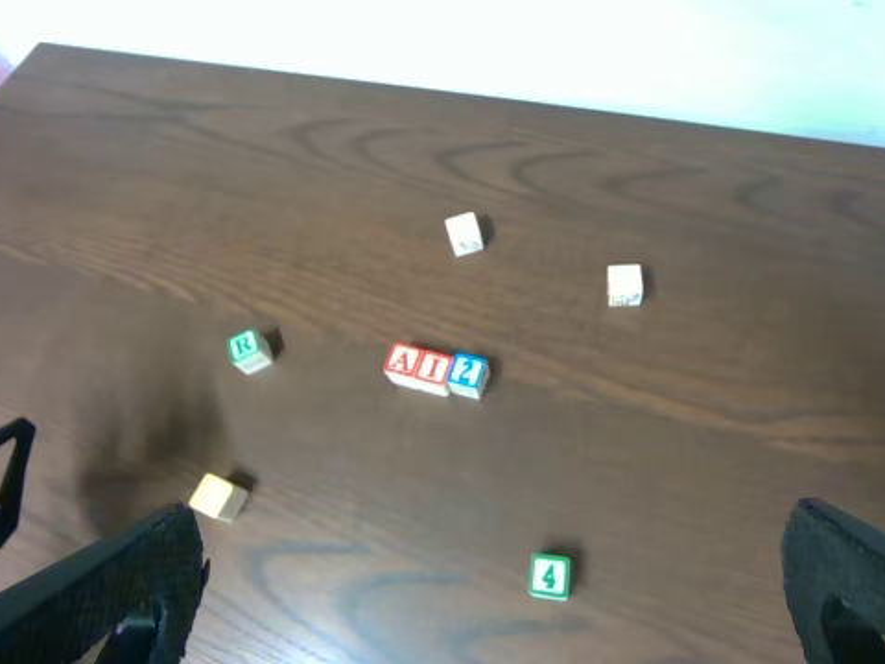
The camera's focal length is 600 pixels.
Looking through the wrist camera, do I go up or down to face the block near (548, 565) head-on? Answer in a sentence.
It's down.
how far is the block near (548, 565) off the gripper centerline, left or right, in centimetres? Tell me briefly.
Probably 4.9 cm right.
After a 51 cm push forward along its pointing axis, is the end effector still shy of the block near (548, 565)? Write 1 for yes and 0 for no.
0
